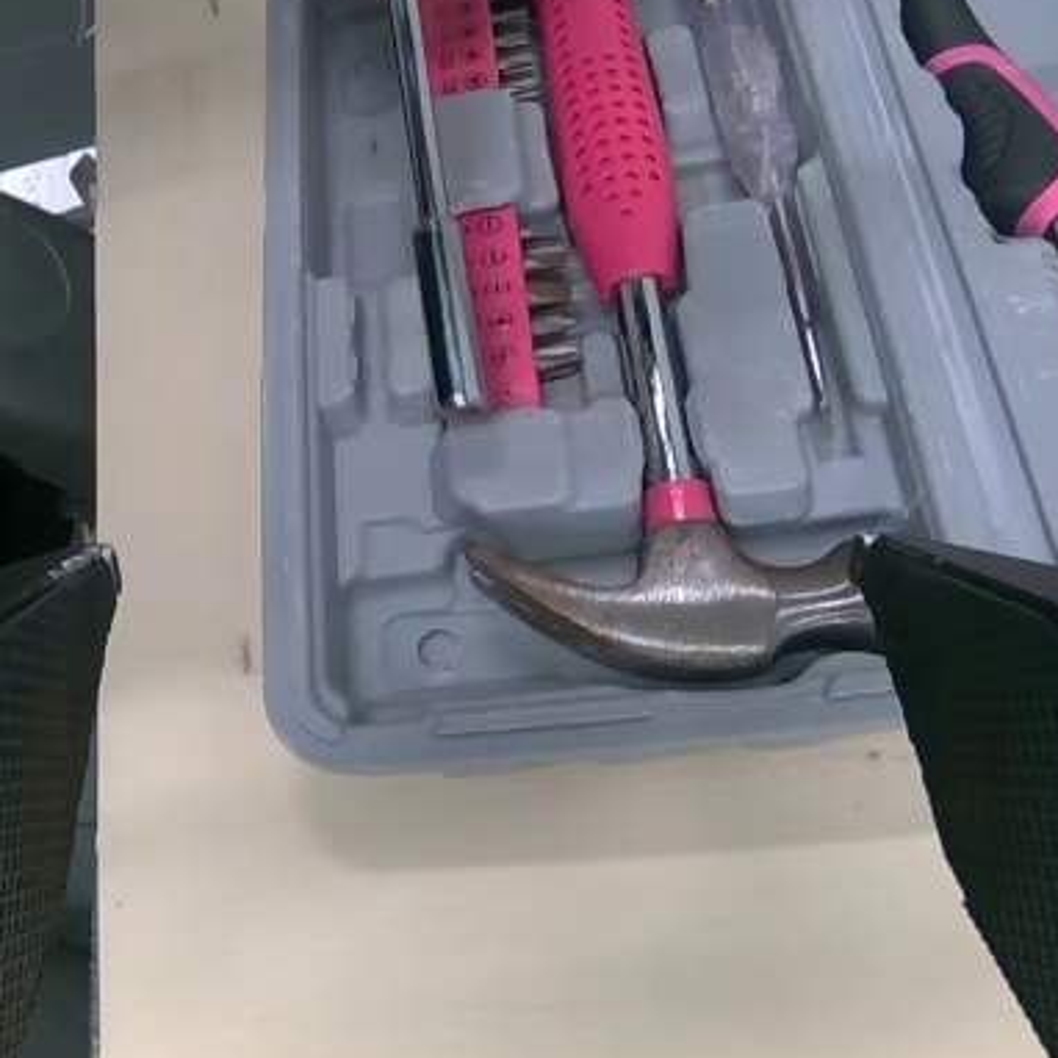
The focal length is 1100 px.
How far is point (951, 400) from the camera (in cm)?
18.2
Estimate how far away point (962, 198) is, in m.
0.20
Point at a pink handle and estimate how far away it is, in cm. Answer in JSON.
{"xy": [613, 162], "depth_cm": 21.6}
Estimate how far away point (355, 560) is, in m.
0.20
